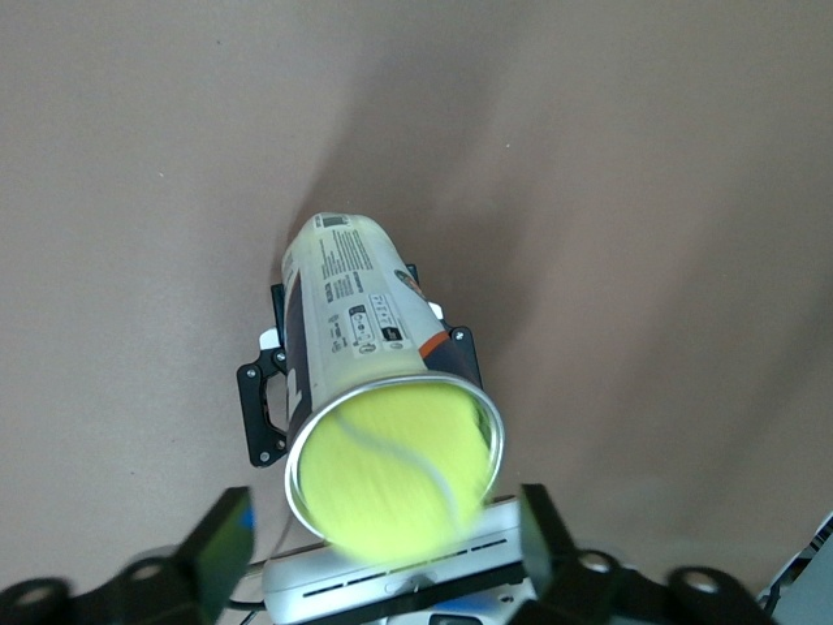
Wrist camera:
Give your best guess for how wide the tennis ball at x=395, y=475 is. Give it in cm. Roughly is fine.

6 centimetres.

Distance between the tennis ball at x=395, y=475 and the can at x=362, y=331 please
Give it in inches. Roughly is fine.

2 inches.

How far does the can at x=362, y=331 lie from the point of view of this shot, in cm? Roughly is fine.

18 centimetres.

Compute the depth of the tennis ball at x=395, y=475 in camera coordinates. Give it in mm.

154 millimetres.

